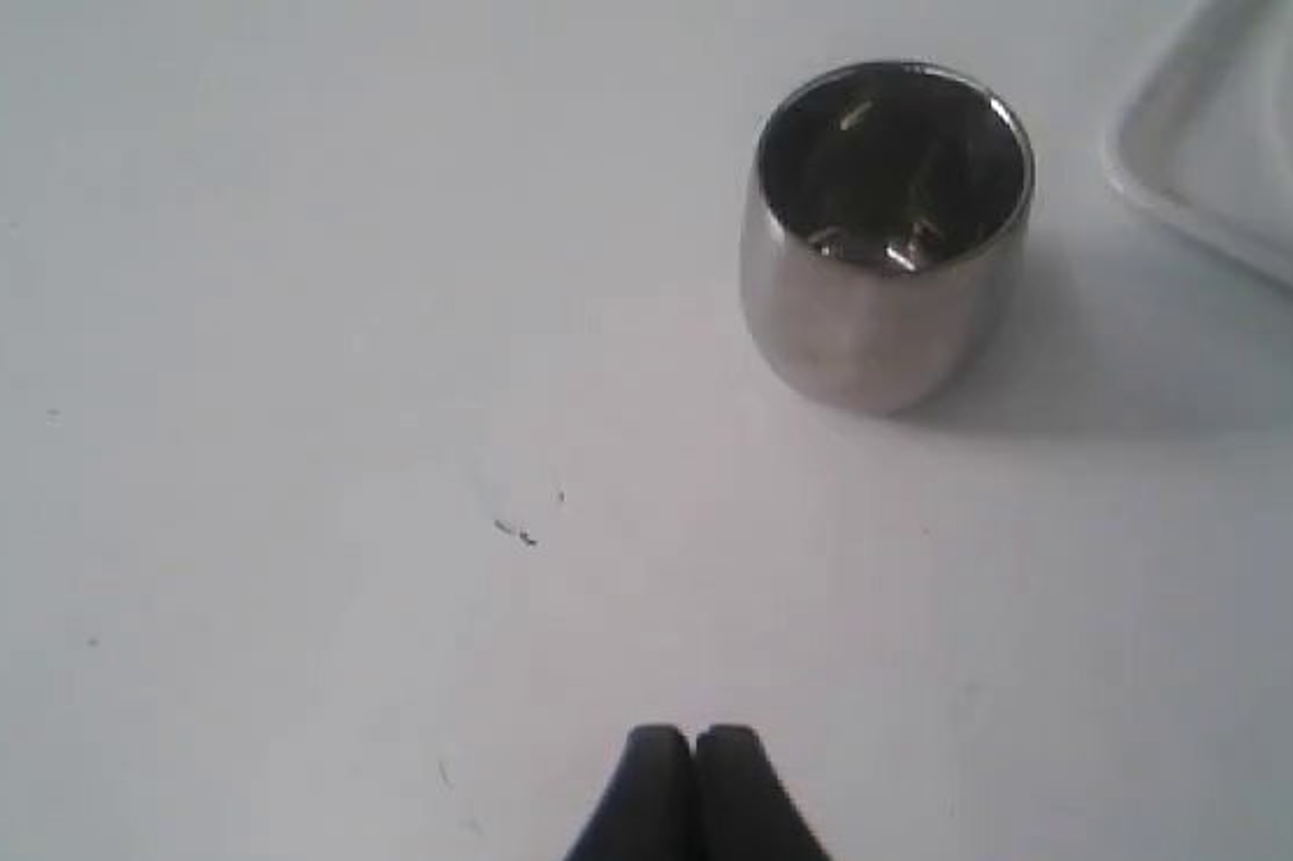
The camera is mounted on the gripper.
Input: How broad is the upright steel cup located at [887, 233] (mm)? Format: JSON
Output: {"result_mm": 67}
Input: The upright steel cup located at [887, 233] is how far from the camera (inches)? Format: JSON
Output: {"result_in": 12.9}
